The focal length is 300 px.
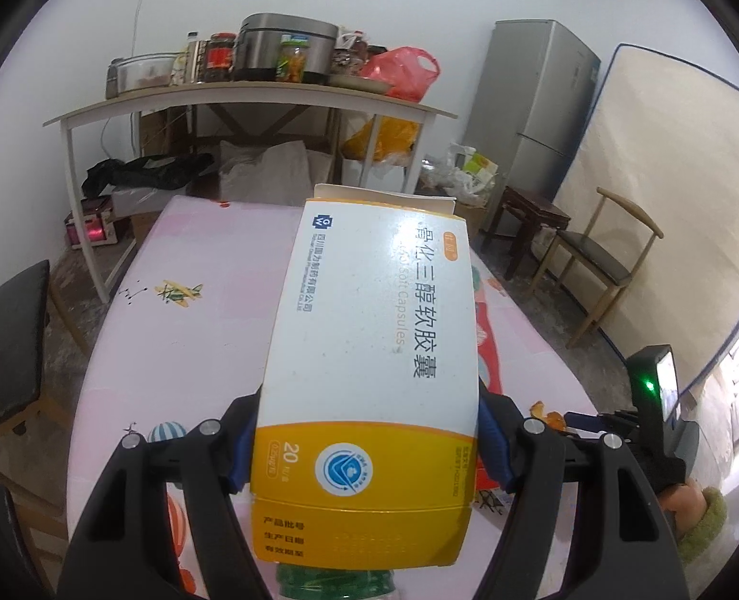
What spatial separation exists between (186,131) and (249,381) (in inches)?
68.38

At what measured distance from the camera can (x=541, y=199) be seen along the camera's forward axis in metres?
1.399

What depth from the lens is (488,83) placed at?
155.7 cm

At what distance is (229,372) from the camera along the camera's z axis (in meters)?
0.254

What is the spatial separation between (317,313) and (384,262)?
31 millimetres

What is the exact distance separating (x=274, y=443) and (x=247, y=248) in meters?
0.396

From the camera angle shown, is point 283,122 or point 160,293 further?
point 283,122

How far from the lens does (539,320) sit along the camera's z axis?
49.48 inches

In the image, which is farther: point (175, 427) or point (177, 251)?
point (177, 251)

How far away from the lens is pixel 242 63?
1.659ft

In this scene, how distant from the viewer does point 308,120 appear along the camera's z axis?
1.416 m

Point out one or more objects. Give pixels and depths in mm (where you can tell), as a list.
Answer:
- green bottle cap [333,583]
- pink table [204,336]: 277 mm
- white-and-yellow carton [372,365]: 91 mm

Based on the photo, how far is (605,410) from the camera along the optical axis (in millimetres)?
869

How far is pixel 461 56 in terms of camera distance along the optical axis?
1.501 metres

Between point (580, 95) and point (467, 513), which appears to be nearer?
point (467, 513)

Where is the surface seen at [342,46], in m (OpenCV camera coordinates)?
(-0.093, -0.861, 0.720)

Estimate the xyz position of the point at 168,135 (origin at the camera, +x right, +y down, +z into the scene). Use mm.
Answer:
(-995, -807, 1026)

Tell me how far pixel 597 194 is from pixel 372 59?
4.828 feet
